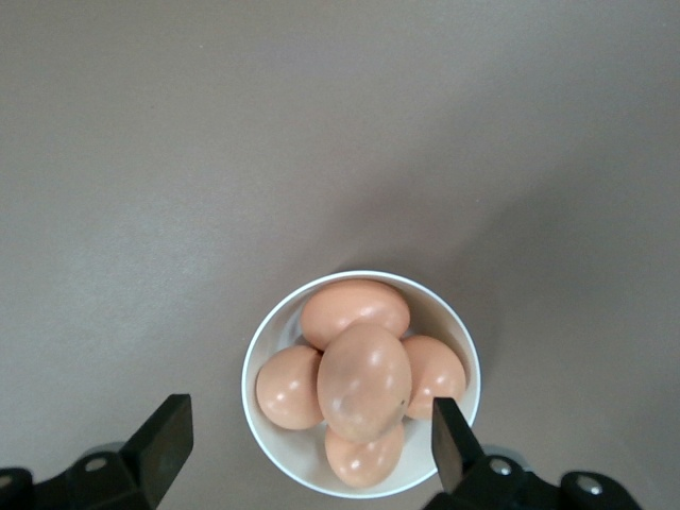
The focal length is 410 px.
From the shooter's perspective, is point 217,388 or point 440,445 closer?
point 440,445

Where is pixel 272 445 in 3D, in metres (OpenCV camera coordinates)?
(-0.036, 0.096, 0.207)

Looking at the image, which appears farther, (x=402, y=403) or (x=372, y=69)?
(x=372, y=69)

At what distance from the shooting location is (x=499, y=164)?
24.0 centimetres

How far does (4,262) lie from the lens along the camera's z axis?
0.24m

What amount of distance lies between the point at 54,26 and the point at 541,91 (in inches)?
10.98

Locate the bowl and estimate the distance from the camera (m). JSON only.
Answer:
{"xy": [278, 329], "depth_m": 0.219}

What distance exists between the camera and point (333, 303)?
0.20 metres

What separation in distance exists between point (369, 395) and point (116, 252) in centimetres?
17.2

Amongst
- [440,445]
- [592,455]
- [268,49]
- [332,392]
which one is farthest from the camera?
[592,455]

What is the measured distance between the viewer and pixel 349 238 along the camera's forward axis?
9.56 inches

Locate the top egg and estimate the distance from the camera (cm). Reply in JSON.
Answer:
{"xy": [363, 380], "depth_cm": 17.5}

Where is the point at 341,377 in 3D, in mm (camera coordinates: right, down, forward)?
(0, 52, 178)

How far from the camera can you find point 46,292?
0.24 metres

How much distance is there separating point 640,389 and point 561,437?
0.06m

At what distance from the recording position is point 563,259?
0.25 meters

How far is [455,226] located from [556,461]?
0.16m

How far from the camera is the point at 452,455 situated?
120 mm

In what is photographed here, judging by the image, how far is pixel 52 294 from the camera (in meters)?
0.24
